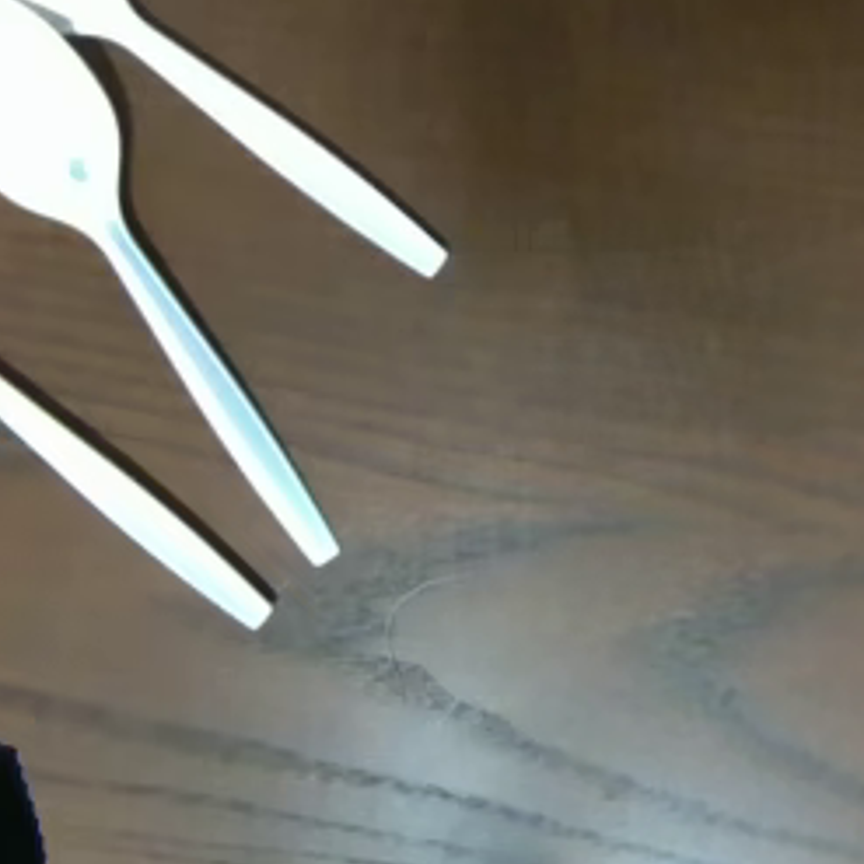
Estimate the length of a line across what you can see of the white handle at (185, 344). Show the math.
True size: about 10.1 cm
Opposite edges: (108, 229), (328, 558)
Size in the image = sqrt((328 - 108)^2 + (558 - 229)^2) = 396 px
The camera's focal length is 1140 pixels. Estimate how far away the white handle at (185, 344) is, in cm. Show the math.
Depth = focal length * true size / size in the image = 1140 * 10.1 / 396 = 29.1 cm
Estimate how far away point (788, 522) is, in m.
0.289
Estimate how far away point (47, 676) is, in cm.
29.7
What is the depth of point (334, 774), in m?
0.296
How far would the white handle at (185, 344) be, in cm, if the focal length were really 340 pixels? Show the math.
Depth = focal length * true size / size in the image = 340 * 10.1 / 396 = 8.7 cm
